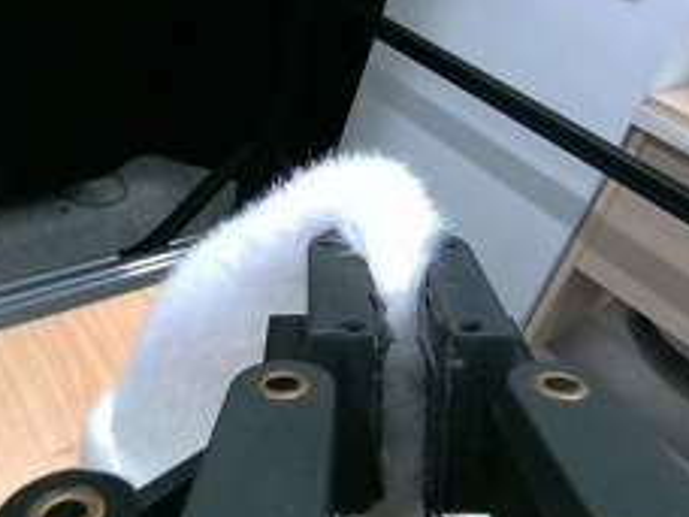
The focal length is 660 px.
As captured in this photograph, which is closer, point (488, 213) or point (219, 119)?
point (488, 213)

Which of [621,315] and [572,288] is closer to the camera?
[572,288]

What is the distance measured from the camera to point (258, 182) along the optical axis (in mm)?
1699

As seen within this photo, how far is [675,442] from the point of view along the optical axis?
1.603 m

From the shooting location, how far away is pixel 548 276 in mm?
1544

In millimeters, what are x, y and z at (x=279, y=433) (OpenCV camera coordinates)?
(-6, 16, 62)

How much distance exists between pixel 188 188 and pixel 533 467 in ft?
6.429

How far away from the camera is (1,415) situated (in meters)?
0.531

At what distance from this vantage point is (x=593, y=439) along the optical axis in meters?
0.062

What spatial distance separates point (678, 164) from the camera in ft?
4.157

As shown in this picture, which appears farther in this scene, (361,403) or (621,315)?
(621,315)

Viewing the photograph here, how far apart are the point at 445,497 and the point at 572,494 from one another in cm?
3.0

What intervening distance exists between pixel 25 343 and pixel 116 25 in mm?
1087

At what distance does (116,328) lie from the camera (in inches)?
24.98

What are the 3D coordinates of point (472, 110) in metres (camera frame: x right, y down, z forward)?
(0.303, -0.352, 1.554)

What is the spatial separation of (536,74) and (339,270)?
1.420 meters

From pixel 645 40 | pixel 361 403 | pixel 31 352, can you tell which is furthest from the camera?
pixel 645 40

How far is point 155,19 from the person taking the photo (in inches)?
59.60

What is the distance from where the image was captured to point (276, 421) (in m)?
0.064

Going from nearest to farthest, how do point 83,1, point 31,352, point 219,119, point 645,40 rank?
point 31,352, point 645,40, point 83,1, point 219,119

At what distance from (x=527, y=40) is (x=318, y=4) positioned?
45.6 centimetres

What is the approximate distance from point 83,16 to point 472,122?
914 millimetres

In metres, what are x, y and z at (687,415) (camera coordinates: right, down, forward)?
(0.870, 0.399, 1.696)
